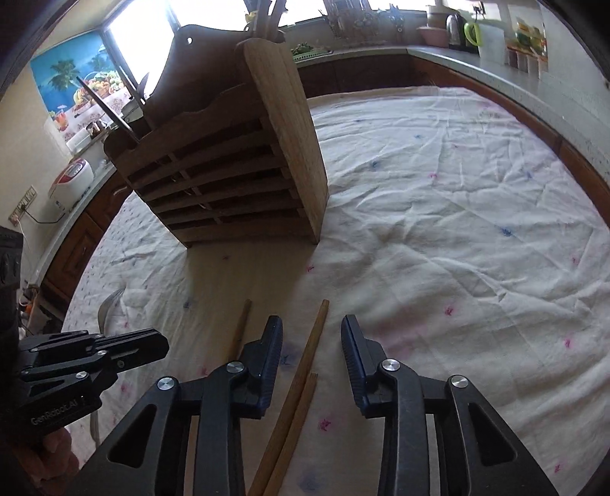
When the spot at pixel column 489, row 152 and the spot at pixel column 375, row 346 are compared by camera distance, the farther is the spot at pixel column 489, row 152.
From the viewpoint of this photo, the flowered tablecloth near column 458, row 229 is 13.8 cm away.
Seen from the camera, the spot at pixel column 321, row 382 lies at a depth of 11.1 cm.
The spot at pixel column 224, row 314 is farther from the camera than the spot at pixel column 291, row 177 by 2.8 cm.
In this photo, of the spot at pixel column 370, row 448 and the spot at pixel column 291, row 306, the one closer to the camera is the spot at pixel column 370, row 448.
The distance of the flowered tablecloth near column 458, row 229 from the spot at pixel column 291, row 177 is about 11.6 cm.
